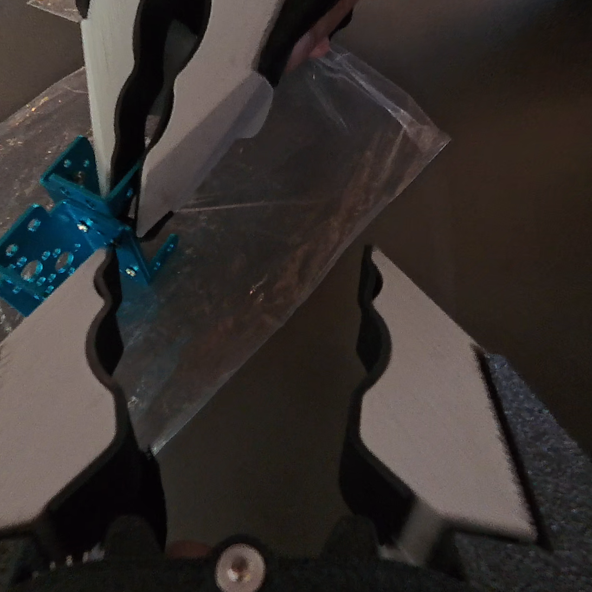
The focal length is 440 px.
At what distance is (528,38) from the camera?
259 millimetres

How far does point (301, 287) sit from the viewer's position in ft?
0.608

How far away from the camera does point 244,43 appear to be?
120 mm

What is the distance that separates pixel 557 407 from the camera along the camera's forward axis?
0.178 metres

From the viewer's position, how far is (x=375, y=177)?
0.693ft

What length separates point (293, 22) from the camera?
4.63 inches

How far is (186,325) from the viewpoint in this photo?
173mm

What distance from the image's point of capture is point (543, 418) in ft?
0.269
